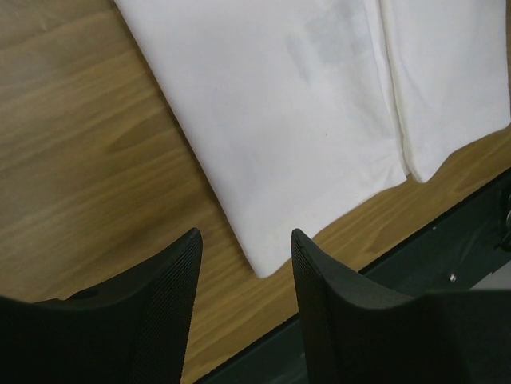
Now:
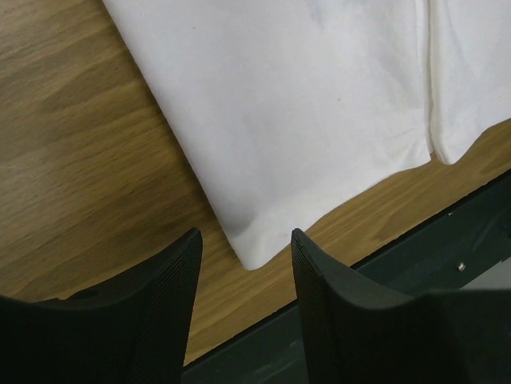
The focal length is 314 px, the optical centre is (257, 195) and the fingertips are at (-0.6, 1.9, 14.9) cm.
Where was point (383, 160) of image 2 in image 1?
[367, 181]
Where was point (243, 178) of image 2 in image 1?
[254, 198]
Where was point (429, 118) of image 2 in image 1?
[402, 146]
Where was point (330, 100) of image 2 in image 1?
[319, 135]
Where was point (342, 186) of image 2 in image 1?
[335, 204]
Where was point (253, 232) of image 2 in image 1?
[263, 243]
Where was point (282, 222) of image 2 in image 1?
[287, 234]
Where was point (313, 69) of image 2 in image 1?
[304, 113]
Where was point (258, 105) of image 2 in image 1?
[263, 141]
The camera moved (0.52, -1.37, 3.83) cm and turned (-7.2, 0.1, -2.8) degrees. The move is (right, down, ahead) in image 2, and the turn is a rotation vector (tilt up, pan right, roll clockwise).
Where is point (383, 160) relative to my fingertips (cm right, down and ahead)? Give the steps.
In image 1: (367, 181)
Lens distortion: small
Corrected for the turn = (367, 181) rotated by (7.2, -0.1, 2.8) degrees = (369, 147)
Shift in x = 369 - 383 = -14 px
Pixels from centre = 369 - 257 = 112 px
Depth = (focal length × move right - pixels from centre × move ahead) / shift = (314 × 0.52 - 112 × 3.83) / (-14) = (163.28 - 428.96) / (-14) = -265.68 / (-14) = 19.0 cm
Right of the camera = (x - centre x) × depth / focal length = (383 - 257) × 19.0 / 314 = 7.6 cm
Down from the camera = (y - centre y) × depth / focal length = (160 - 195) × 19.0 / 314 = -2.1 cm
Offset = (right, down, depth) - fingertips = (7.6, -2.1, 19.0) - (-0.6, 1.9, 14.9) = (8.2, -4.0, 4.1) cm
Between the fingers? no
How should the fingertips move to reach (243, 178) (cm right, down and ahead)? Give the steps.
In image 1: (254, 198)
Lens distortion: small
Corrected for the turn = (254, 198) rotated by (7.2, -0.1, 2.8) degrees = (254, 158)
Shift in y = 158 - 178 = -20 px
Pixels from centre = 158 - 195 = -37 px
Depth = (focal length × move down - pixels from centre × move ahead) / shift = (314 × (-1.37) - (-37) × 3.83) / (-20) = (-430.18 - (-141.71)) / (-20) = -288.47 / (-20) = 14.4 cm
Right of the camera = (x - centre x) × depth / focal length = (243 - 257) × 14.4 / 314 = -0.6 cm
Down from the camera = (y - centre y) × depth / focal length = (178 - 195) × 14.4 / 314 = -0.8 cm
Offset = (right, down, depth) - fingertips = (-0.6, -0.8, 14.4) - (-0.6, 1.9, 14.9) = (0.0, -2.7, -0.5) cm
Between the fingers? no
